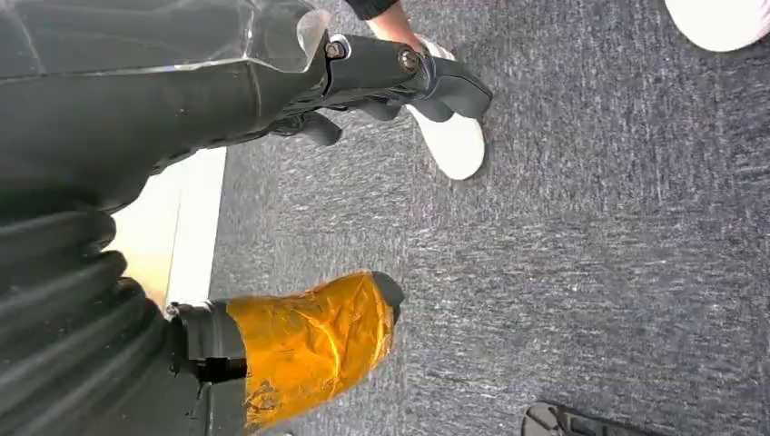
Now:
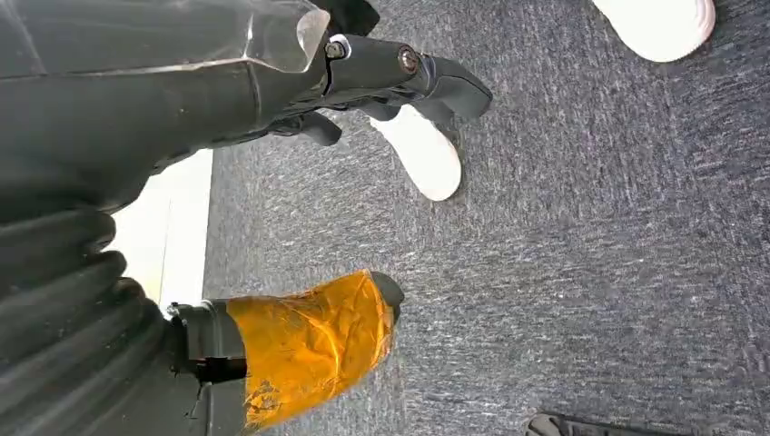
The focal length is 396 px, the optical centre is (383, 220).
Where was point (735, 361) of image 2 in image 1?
[749, 373]
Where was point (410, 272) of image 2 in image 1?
[422, 249]
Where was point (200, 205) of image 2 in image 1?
[215, 161]
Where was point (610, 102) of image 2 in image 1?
[652, 91]
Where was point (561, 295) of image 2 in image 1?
[575, 288]
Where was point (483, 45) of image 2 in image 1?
[521, 18]
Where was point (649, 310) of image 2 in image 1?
[665, 313]
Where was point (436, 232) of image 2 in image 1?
[452, 212]
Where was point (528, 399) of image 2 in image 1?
[529, 386]
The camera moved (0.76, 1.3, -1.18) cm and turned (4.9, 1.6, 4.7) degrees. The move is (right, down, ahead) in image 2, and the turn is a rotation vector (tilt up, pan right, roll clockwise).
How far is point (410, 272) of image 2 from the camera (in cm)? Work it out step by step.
In image 1: (422, 249)
Lens distortion: small
Without the rotation = (422, 249) rotated by (-4.9, -1.6, -4.7) degrees = (415, 280)
Disparity in y = 280 - 272 = 8 px, too small to triangulate
Estimated depth ≈ 70.7 cm
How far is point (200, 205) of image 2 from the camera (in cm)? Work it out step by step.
In image 1: (215, 161)
Lens distortion: small
Without the rotation = (215, 161) rotated by (-4.9, -1.6, -4.7) degrees = (200, 209)
Disparity in y = 209 - 205 = 4 px, too small to triangulate
Estimated depth ≈ 124.7 cm
